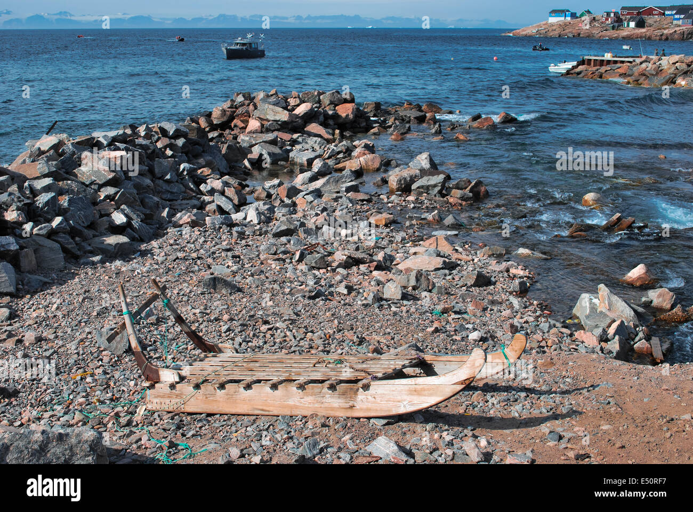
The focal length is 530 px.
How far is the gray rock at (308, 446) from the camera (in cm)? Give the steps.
Edges: (299, 451), (320, 451)
Real span ≈ 20.7 cm
Apparent span = 320 - 299 = 21 px
Distance = focal length × real span / apparent span = 530 × 20.7 / 21 = 522.4 cm
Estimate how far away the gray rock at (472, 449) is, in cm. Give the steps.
Edges: (467, 441), (479, 462)
Real span ≈ 23.5 cm
Apparent span = √((479 - 467)² + (462 - 441)²) = 24 px
Distance = focal length × real span / apparent span = 530 × 23.5 / 24 = 519.0 cm
